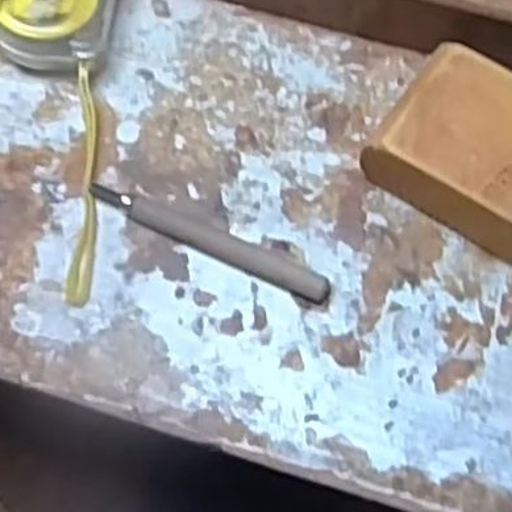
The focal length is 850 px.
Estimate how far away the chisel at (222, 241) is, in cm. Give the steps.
Edges: (91, 185), (330, 293)
Physical size ≈ 12.8 cm
Size in pixels = √((330 - 91)² + (293 - 185)²) = 262 px
Depth = focal length × physical size / size in pixels = 850 × 12.8 / 262 = 41.5 cm
